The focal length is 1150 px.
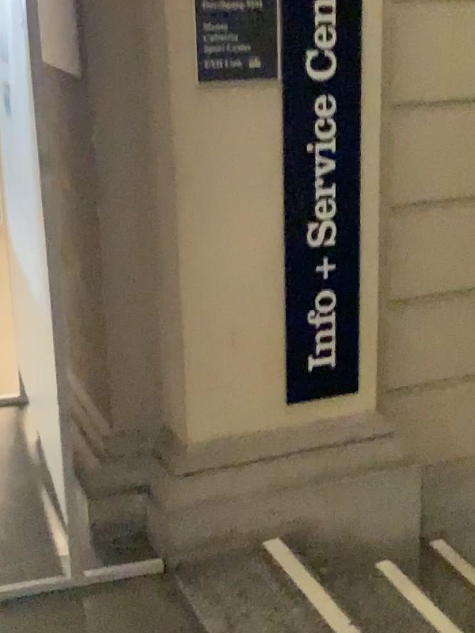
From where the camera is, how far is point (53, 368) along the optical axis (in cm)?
280

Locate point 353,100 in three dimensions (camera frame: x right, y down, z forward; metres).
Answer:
(0.29, -0.53, 2.80)

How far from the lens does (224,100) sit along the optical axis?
2694mm

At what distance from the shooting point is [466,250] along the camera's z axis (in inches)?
127

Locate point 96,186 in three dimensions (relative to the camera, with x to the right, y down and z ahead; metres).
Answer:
(-0.35, -0.32, 2.86)

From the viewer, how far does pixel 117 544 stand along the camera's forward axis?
9.74ft

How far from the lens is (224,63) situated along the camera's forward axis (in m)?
2.66

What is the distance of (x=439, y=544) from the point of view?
3414 mm

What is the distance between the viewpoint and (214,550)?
2.94 meters

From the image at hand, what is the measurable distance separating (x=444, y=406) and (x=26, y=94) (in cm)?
159

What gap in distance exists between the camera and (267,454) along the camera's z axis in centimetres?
298

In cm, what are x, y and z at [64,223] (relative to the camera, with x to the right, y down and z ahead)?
(-38, -21, 259)

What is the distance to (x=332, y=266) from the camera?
2922 mm
